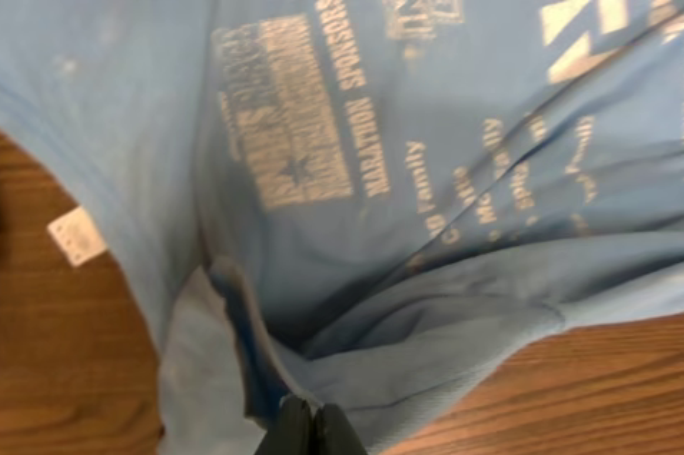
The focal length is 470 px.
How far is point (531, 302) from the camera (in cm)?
25.4
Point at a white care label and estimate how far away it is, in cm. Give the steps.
Pixel: (73, 229)
Endpoints: (63, 215), (89, 259)
Size in the image = √((89 - 63)² + (259 - 215)²) = 51 px
Actual size ≈ 2.7 cm
Distance from the camera = focal length × actual size / size in the image = 470 × 2.7 / 51 = 24.9 cm
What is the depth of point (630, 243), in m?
0.248
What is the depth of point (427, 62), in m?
0.229
